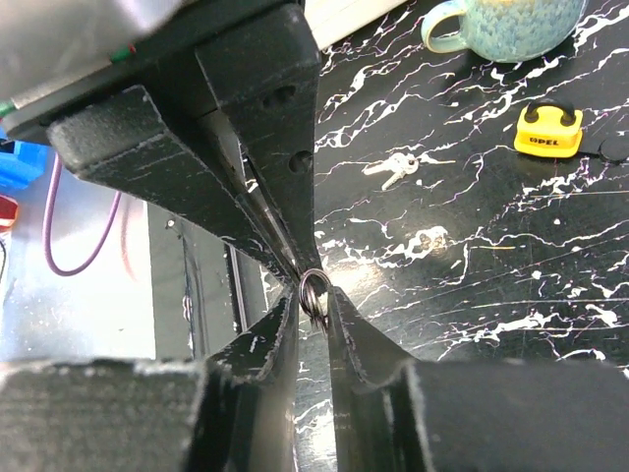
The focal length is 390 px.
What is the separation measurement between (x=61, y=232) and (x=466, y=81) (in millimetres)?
640

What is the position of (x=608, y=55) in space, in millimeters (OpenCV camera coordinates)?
(261, -166, 343)

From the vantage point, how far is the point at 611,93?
0.332 m

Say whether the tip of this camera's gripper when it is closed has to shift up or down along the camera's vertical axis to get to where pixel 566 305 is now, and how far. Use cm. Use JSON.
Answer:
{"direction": "down", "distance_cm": 3.2}

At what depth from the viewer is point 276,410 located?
0.068 meters

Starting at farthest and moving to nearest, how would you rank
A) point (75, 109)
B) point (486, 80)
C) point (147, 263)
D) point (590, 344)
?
point (147, 263)
point (486, 80)
point (590, 344)
point (75, 109)

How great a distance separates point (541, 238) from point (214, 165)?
309 mm

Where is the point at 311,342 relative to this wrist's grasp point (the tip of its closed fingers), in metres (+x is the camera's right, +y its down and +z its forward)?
(-0.006, 0.084, 0.238)

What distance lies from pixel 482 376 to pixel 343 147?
0.422 m

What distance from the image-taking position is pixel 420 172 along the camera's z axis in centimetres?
38.9

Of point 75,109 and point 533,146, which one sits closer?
point 75,109

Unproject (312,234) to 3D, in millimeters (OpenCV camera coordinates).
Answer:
(-2, -2, 139)

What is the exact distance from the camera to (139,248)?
535 mm

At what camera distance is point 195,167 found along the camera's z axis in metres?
0.092

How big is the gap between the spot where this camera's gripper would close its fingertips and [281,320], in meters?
0.044

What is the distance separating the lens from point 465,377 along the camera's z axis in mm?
34

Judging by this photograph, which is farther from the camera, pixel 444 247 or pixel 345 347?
pixel 444 247

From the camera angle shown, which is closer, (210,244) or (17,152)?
(210,244)

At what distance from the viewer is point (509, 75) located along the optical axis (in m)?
0.378

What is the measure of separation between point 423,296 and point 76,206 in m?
0.580

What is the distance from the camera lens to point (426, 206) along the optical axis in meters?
0.376

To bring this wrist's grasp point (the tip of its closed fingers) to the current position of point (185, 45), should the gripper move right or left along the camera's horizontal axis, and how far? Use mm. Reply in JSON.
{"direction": "left", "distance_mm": 23}

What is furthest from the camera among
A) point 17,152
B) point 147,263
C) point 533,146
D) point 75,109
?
point 17,152

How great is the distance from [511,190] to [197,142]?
322 mm

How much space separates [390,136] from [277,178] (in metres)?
0.331

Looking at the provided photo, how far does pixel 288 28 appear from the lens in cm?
7.2

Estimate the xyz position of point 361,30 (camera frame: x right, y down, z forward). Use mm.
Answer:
(54, -261, 478)
